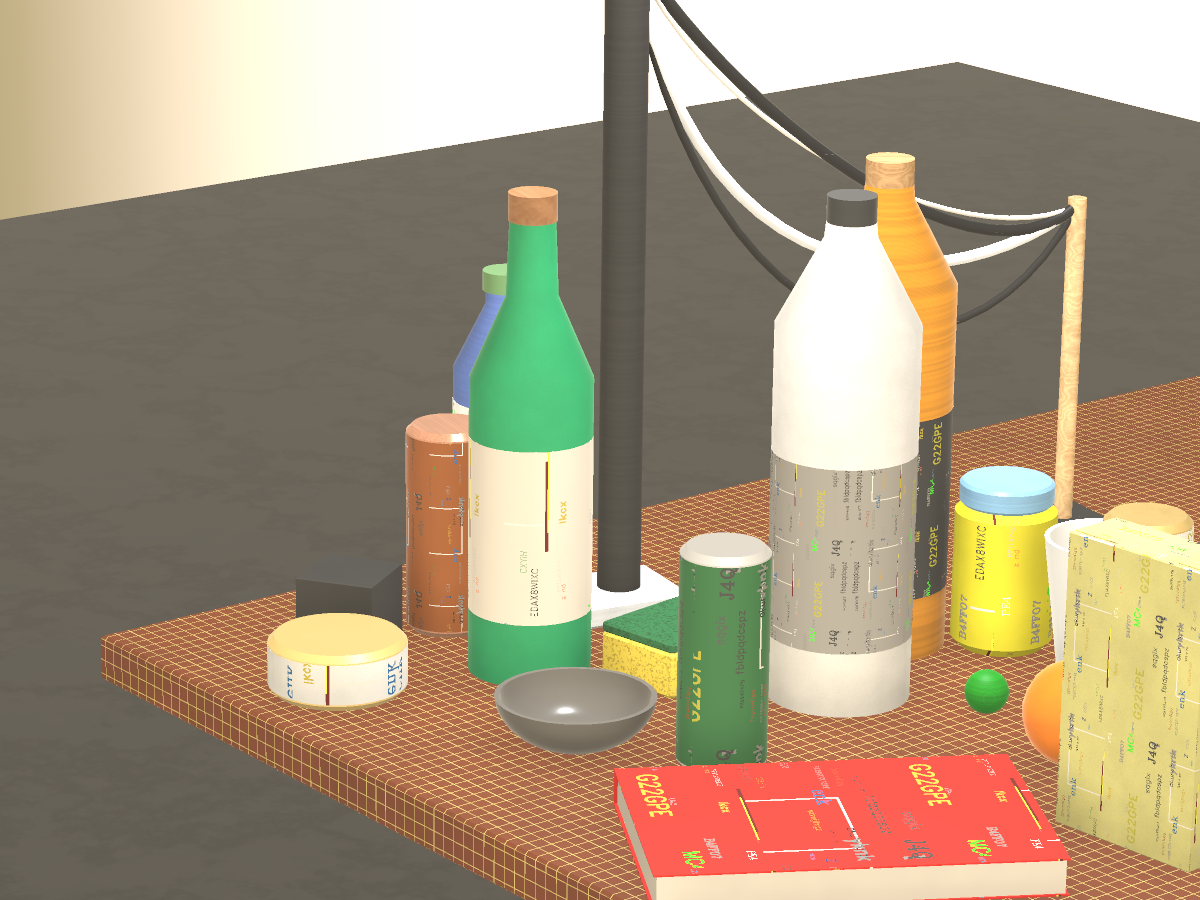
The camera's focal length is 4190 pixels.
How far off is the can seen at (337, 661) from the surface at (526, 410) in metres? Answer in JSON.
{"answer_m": 0.19}
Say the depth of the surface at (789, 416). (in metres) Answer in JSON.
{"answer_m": 2.47}
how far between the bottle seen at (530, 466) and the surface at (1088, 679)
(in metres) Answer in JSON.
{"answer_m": 0.38}
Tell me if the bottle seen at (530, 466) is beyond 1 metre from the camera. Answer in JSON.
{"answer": true}
